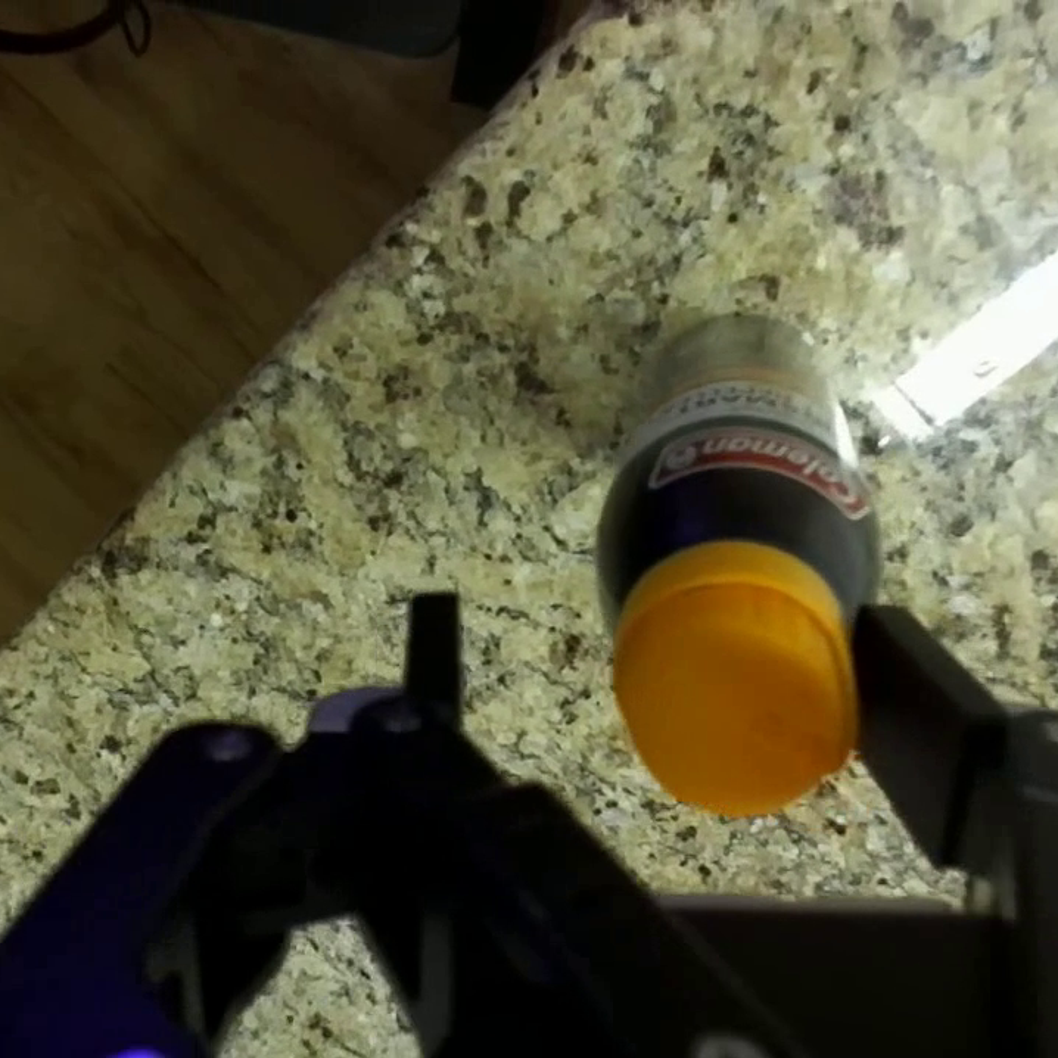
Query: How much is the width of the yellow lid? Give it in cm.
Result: 3.2 cm
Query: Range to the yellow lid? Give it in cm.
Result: 14.7 cm
